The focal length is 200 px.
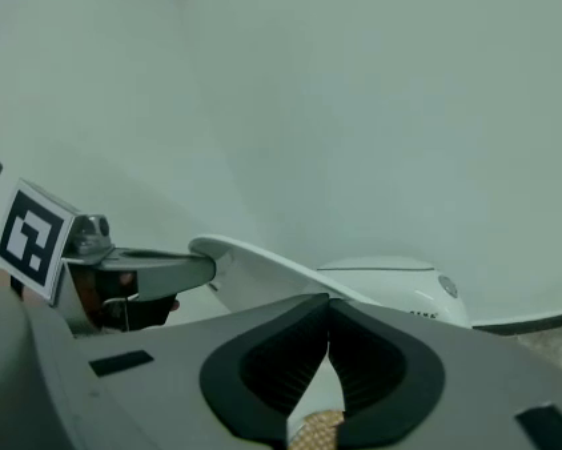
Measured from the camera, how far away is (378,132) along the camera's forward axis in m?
0.423

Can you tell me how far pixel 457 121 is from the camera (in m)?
0.292

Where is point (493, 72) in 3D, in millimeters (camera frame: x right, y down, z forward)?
(423, -318, 189)

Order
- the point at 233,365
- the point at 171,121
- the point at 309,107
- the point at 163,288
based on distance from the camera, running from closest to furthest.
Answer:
the point at 233,365
the point at 163,288
the point at 309,107
the point at 171,121

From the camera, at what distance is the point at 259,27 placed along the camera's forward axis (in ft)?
1.553

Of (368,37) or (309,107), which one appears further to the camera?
(309,107)

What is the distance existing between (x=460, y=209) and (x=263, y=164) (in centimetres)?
64.6

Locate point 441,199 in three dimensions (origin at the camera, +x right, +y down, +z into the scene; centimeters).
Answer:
(39.8, -5.8, 39.3)

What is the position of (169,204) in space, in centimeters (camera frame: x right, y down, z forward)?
(-37.6, -6.1, 66.7)

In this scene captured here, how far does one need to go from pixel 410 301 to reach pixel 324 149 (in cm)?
45.2

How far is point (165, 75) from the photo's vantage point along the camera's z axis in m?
0.620

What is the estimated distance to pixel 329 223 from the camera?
652mm

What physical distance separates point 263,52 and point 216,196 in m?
0.538

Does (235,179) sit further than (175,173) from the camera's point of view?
Yes

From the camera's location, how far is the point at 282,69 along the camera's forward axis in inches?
19.75

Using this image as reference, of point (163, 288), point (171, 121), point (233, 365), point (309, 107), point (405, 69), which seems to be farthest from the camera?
point (171, 121)

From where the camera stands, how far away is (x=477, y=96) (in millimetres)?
238

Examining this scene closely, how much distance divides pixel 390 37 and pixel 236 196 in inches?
30.29

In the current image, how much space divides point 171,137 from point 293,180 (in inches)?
18.35

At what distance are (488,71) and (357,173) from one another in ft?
1.369

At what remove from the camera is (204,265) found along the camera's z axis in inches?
7.55

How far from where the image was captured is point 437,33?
0.226 metres

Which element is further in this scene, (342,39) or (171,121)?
(171,121)
